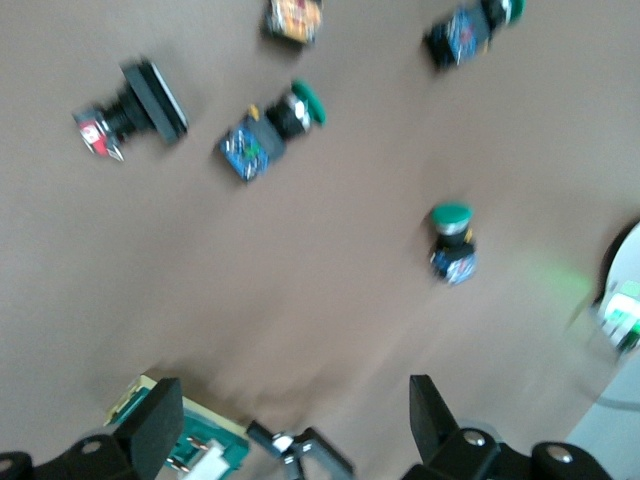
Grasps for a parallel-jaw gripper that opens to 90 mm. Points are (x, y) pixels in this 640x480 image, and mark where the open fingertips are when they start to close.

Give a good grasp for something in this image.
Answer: [[426, 250], [473, 229]]

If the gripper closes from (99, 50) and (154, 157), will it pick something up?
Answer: Yes

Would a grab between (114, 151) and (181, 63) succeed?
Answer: No

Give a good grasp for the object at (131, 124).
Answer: [[110, 55], [160, 159]]

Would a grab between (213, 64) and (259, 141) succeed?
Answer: No

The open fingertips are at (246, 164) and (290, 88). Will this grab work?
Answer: No

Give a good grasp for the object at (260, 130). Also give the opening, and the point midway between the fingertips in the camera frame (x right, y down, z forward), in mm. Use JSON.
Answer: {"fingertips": [[241, 94], [287, 159]], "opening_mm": 58, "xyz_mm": [-43, -84, 288]}

